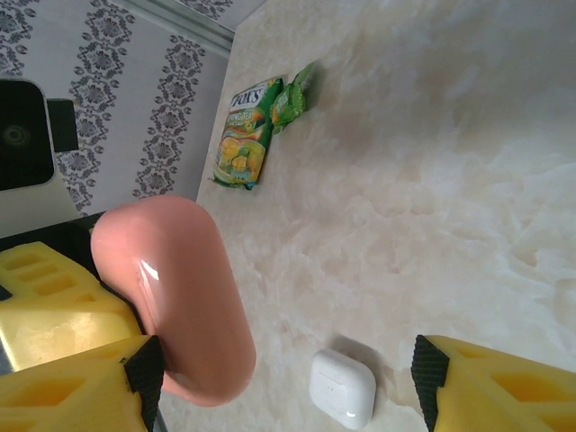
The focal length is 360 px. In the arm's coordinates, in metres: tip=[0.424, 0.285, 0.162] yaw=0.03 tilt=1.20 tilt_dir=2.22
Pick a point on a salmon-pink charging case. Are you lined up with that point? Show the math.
Salmon-pink charging case: at (158, 252)
Spot straight below the gripper: (543, 360)
Gap right in the image ≈ 0.002 m
Gap up in the image ≈ 0.021 m
Image right, in the arm's axes = (cos(yaw), sin(yaw)) = (cos(0.03), sin(0.03)) = (1.000, 0.030)
Image up, in the arm's axes = (-sin(yaw), cos(yaw)) = (-0.030, 1.000)
Move = gap right × image right + gap up × image up = 0.002 × (1.000, 0.030) + 0.021 × (-0.030, 1.000) = (0.001, 0.021) m
New position = tip + move = (0.424, 0.285) + (0.001, 0.021) = (0.425, 0.306) m
Length of the move = √(0.001² + 0.021²) = 0.021 m
Lined up (within 0.02 m)? 0.021 ≥ 0.02, so no
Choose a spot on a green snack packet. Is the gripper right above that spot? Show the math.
Green snack packet: at (247, 135)
Spot straight below the gripper: (543, 360)
Gap right in the image ≈ -0.269 m
Gap up in the image ≈ 0.284 m
Image right, in the arm's axes = (cos(yaw), sin(yaw)) = (cos(0.03), sin(0.03)) = (1.000, 0.030)
Image up, in the arm's axes = (-sin(yaw), cos(yaw)) = (-0.030, 1.000)
Move = gap right × image right + gap up × image up = -0.269 × (1.000, 0.030) + 0.284 × (-0.030, 1.000) = (-0.278, 0.276) m
New position = tip + move = (0.424, 0.285) + (-0.278, 0.276) = (0.146, 0.561) m
Length of the move = √((-0.278)² + 0.276²) = 0.392 m
Lined up (within 0.02 m)? 0.392 ≥ 0.02, so no
